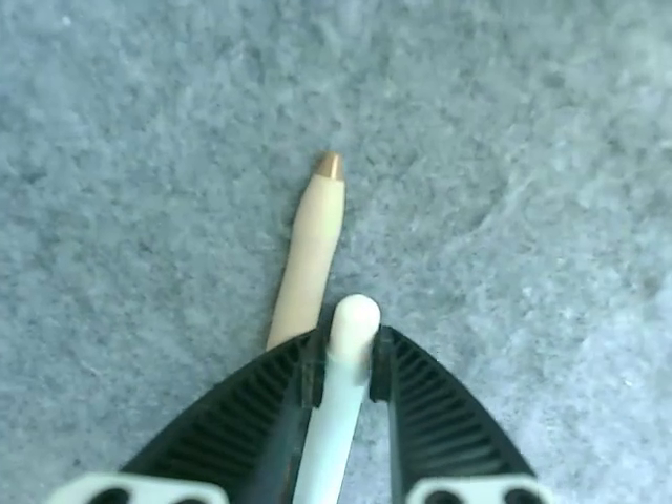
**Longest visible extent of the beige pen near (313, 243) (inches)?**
1.8 inches, roughly.

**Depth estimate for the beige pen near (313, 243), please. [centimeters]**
I'd estimate 10.8 centimeters.

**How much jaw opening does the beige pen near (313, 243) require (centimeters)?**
Maybe 1.0 centimeters.

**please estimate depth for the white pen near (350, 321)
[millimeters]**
I'd estimate 115 millimeters.

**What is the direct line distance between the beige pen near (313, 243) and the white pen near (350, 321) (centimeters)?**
It's about 2.2 centimeters.

